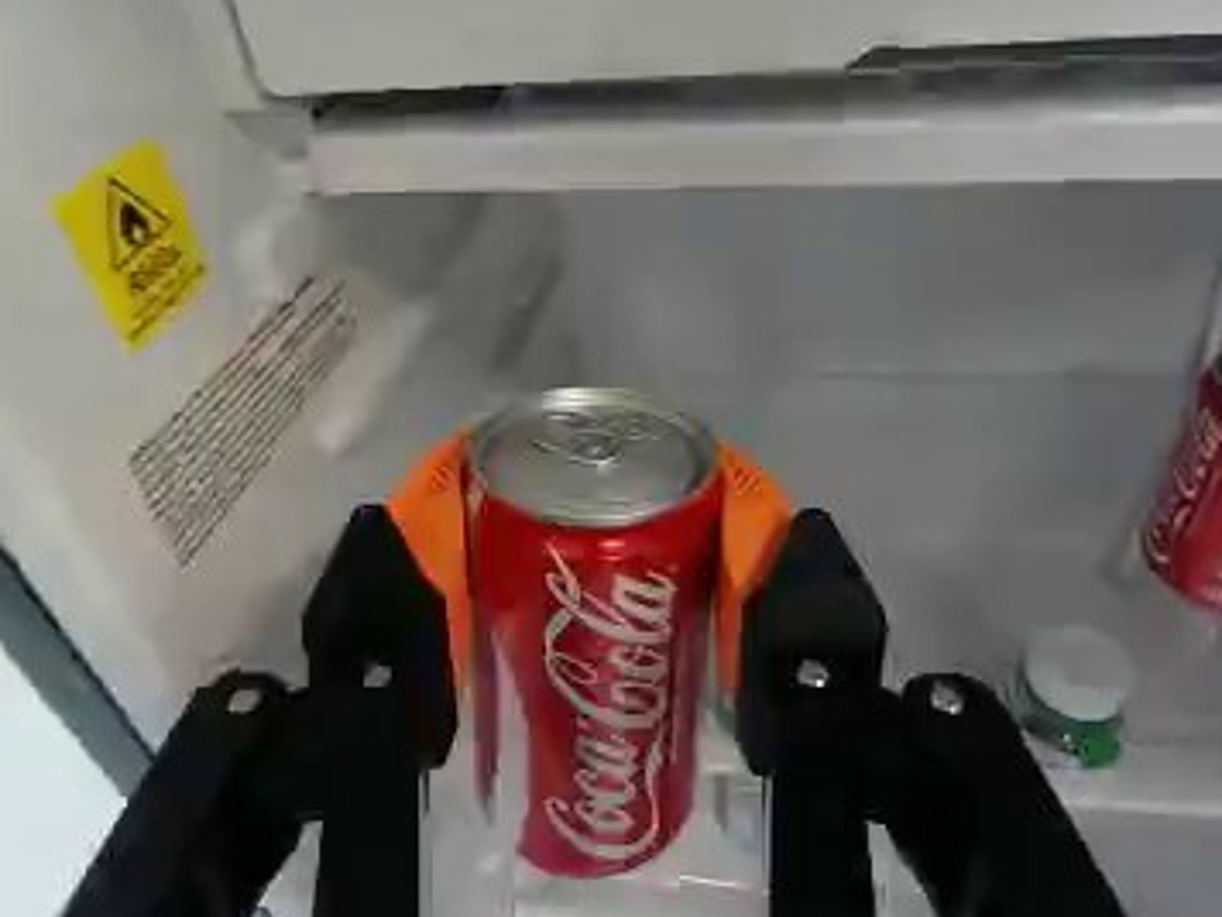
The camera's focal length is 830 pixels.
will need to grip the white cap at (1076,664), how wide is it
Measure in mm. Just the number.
43
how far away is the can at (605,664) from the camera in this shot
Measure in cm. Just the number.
16.7
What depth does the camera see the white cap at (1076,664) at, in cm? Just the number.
34.8
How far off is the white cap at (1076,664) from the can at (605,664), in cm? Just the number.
27.9
